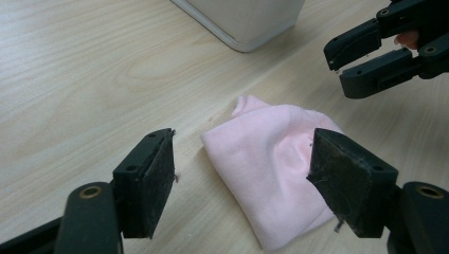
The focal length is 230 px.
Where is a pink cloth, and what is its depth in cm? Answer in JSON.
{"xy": [257, 146], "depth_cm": 14.9}
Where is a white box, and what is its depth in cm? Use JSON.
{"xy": [245, 22], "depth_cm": 19.8}
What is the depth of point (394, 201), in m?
0.068
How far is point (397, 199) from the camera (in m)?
0.067
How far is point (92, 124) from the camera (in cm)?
15.4
